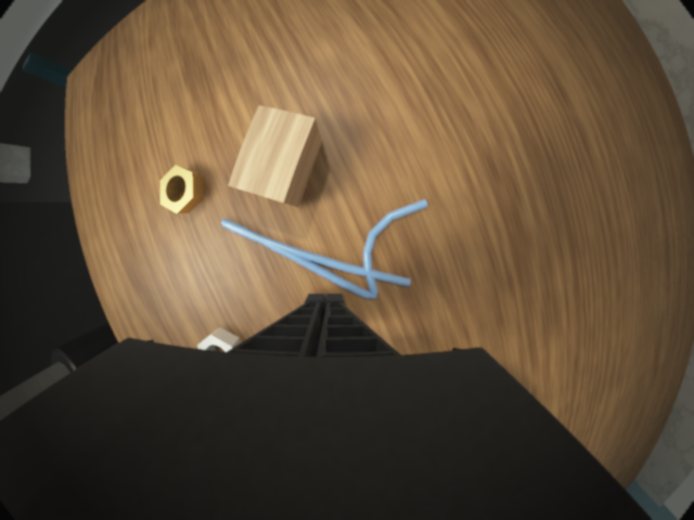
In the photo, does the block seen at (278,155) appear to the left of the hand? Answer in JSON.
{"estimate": true}
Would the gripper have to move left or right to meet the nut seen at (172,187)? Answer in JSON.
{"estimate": "left"}
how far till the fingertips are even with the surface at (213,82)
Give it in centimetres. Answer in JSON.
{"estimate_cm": 0.5}
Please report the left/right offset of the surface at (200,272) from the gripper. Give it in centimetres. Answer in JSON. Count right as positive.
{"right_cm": -8.2}
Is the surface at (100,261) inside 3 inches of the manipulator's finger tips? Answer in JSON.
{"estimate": false}
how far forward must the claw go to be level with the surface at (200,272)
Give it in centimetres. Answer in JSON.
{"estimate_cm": 0.5}
